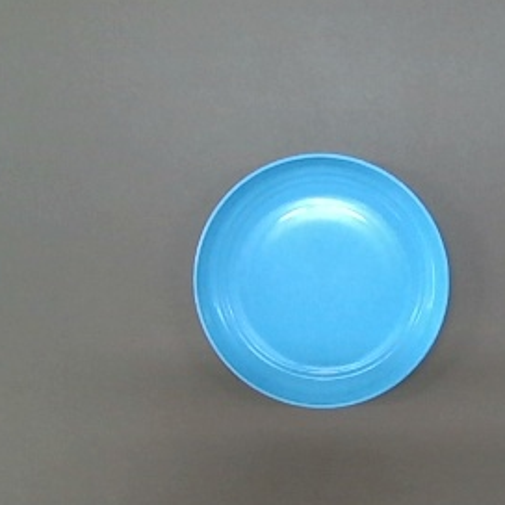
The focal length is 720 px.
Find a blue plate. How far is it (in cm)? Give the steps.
Location: (322, 279)
Edges: (194, 281), (450, 281)
Apparent size = 450 - 194 = 256 px
True size ≈ 19.8 cm
Depth = focal length · true size / apparent size = 720 · 19.8 / 256 = 55.7 cm
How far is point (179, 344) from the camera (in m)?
0.592
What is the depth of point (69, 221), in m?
0.582
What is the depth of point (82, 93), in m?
0.569
